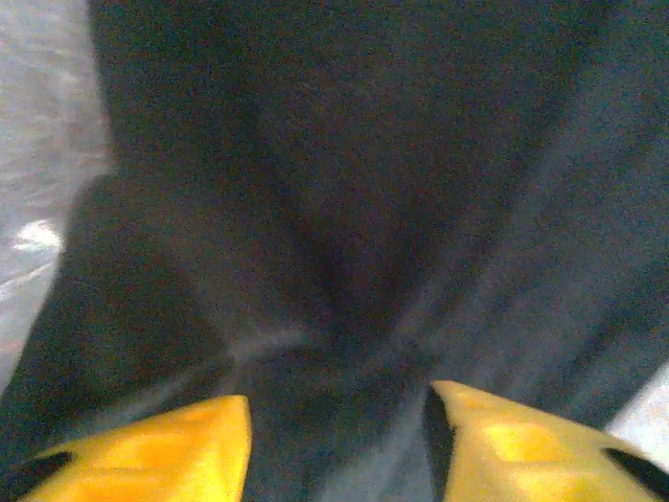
Operator: What's the tool-frame vertical offset between the gripper's line and the black cloth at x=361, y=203? A rough figure will do.
Robot: Up: 0.04m.
Operator: How far is the black cloth in front of your fingers, counting only the gripper's forward direction? A rough figure will do.
Robot: 0.03m.
